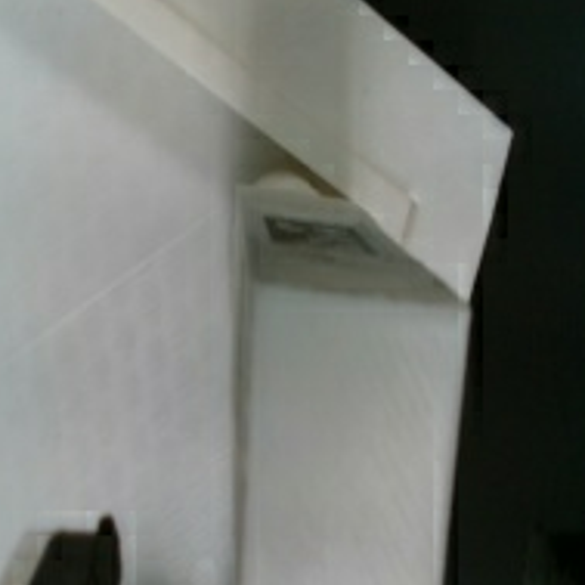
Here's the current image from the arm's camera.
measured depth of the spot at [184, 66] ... 12.1 centimetres
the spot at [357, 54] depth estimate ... 12.5 centimetres
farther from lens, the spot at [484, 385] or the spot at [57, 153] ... the spot at [484, 385]
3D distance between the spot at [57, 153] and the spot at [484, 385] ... 14.5 centimetres
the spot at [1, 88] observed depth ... 14.0 centimetres
